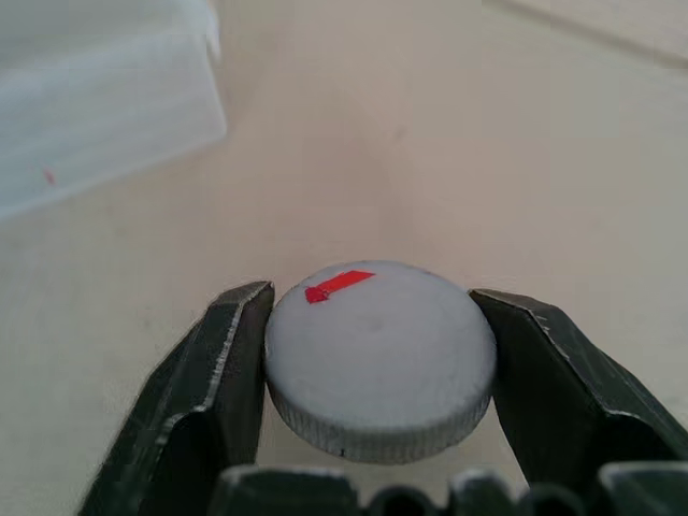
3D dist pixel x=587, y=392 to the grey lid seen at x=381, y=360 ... 3.3 cm
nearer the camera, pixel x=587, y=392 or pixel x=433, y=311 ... Pixel x=587, y=392
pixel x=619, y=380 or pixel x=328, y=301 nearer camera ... Pixel x=619, y=380
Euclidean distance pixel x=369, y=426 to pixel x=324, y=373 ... 1.3 cm
